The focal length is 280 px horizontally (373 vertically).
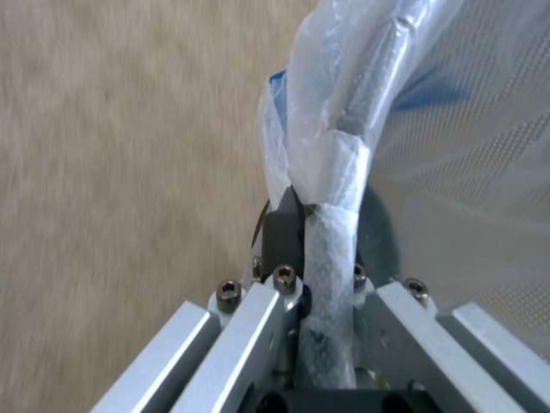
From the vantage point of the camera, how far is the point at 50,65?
0.400m

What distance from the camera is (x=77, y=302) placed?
14.49 inches

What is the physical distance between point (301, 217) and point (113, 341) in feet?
1.201

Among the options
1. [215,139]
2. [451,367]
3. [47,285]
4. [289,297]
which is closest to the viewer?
[451,367]

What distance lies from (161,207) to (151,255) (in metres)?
0.054

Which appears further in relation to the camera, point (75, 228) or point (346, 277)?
point (75, 228)

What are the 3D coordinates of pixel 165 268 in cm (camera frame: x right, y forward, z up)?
(-15.9, 40.8, -6.5)

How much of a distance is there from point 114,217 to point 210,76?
0.225 m

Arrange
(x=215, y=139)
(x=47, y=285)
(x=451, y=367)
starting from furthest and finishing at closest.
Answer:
(x=215, y=139) > (x=47, y=285) > (x=451, y=367)

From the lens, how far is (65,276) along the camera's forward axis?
1.207 feet

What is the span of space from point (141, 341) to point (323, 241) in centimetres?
36.8

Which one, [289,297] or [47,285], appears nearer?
[289,297]

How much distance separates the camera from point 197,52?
0.466 metres

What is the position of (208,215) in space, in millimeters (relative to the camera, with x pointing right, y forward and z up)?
(-103, 433, -7)

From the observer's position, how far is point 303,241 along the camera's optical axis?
0.116 meters

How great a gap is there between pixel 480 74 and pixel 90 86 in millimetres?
475

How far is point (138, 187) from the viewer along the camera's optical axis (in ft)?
1.348

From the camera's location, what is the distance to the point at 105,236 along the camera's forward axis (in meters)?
0.392

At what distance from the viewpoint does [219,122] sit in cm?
46.1

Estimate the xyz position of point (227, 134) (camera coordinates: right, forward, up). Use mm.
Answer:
(-77, 463, 93)

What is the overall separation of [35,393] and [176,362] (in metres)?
0.399

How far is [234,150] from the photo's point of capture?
0.462m

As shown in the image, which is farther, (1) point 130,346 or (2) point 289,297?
(1) point 130,346
